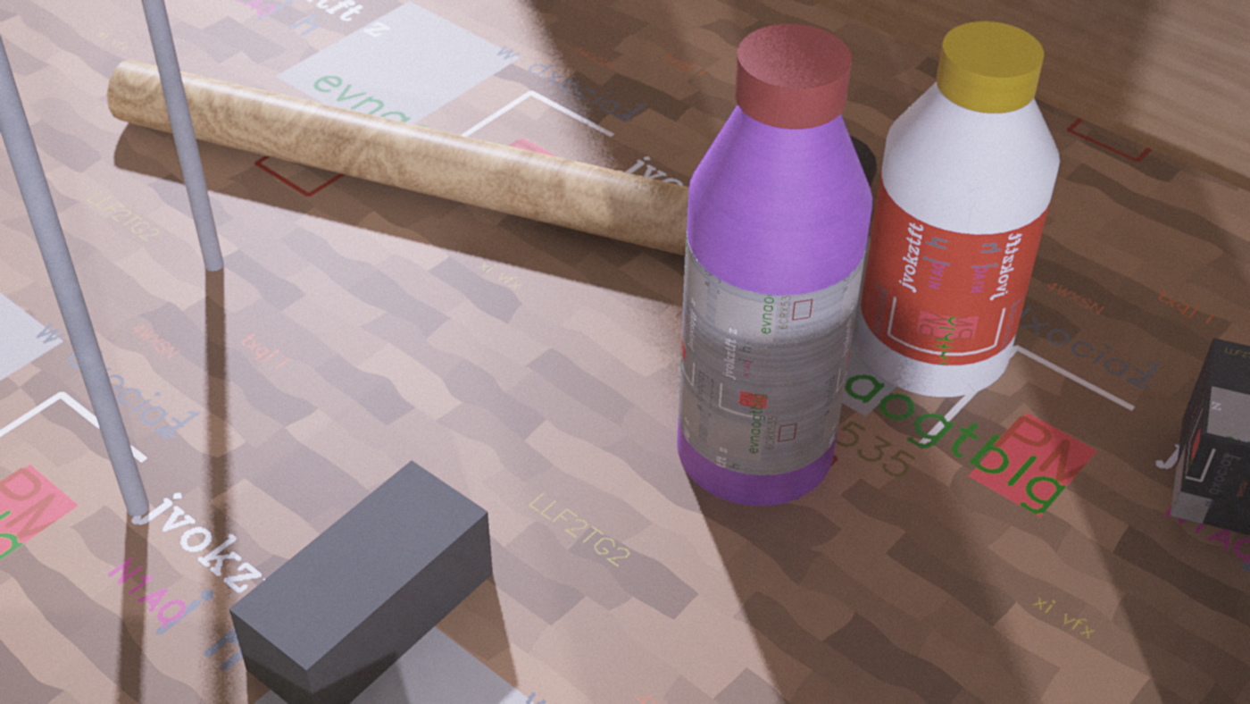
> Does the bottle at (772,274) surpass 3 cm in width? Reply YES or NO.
YES.
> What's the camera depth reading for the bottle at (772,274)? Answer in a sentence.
That's 43.0 cm.
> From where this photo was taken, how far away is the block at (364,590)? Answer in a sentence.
It's about 43.8 cm away.
